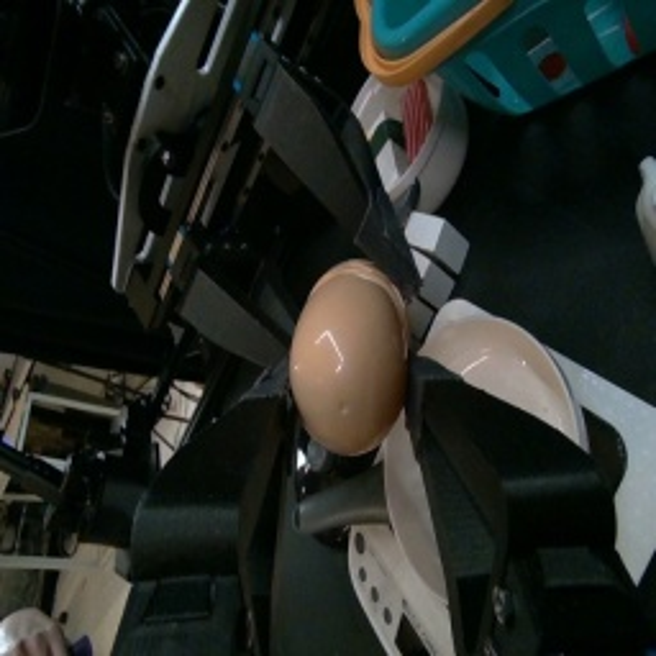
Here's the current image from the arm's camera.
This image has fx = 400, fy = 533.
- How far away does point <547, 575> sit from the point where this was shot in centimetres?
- 6.9 centimetres
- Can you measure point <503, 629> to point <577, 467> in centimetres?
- 2.7 centimetres
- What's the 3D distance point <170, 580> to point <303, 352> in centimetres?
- 6.0 centimetres
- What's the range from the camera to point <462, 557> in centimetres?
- 10.4 centimetres
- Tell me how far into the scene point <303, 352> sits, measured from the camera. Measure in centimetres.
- 11.9 centimetres
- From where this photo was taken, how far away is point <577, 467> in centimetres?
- 7.5 centimetres
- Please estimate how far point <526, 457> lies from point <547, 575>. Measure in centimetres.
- 1.6 centimetres
